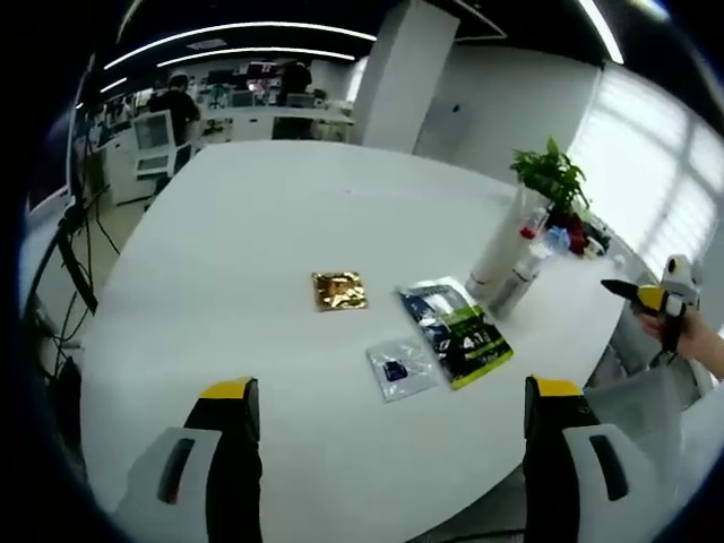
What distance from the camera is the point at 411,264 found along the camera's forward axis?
1.249 ft

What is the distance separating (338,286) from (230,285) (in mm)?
142

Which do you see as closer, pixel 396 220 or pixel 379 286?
pixel 379 286

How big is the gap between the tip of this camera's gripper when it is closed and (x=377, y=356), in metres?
0.121

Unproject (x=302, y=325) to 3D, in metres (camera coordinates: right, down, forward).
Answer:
(-0.090, 0.051, 0.246)

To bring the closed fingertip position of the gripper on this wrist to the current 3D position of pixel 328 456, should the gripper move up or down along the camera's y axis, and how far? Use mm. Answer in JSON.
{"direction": "down", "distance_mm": 97}

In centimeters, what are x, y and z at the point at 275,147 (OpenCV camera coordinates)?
(-40.9, -48.6, 72.7)

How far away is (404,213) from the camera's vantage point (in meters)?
0.523

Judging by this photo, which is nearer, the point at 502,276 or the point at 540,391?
the point at 540,391

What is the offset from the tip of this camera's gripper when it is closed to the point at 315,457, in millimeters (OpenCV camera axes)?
(-55, 97, 26)

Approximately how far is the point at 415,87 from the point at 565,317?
113.84 inches

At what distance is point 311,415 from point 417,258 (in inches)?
11.59

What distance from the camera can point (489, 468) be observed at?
0.545 ft

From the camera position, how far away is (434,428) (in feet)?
0.643

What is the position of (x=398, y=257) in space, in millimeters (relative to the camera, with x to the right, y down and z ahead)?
(21, -34, 387)

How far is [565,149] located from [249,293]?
104.94 inches

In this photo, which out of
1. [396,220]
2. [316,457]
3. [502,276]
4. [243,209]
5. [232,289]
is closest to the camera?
[316,457]

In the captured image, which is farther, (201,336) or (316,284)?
(316,284)

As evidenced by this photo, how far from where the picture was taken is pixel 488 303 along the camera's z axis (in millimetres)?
355

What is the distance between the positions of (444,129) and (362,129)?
1.197 metres

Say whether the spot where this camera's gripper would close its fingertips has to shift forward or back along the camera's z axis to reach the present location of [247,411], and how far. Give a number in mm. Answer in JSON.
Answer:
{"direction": "back", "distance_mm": 53}

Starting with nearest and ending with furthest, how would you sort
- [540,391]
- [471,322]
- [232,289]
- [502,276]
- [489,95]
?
1. [540,391]
2. [232,289]
3. [471,322]
4. [502,276]
5. [489,95]

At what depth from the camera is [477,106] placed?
2274 mm

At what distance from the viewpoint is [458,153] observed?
272.8cm

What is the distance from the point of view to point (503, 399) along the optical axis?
23.3 centimetres

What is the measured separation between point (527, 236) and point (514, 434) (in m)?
0.267

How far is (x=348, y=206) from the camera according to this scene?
1.568 ft
